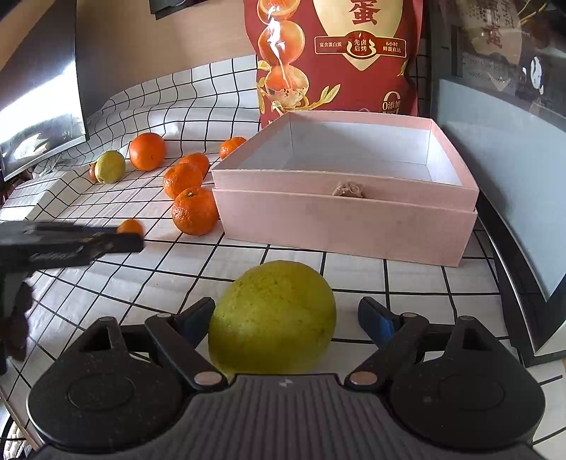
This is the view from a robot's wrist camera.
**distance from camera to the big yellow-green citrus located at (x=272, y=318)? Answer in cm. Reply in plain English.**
It's 9.4 centimeters away.

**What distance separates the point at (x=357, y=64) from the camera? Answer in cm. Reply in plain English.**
Approximately 27.2 centimeters.

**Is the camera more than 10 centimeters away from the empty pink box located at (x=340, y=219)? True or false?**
true

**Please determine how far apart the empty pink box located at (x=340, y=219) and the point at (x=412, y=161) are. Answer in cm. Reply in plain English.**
Somewhere around 20.5 centimeters.

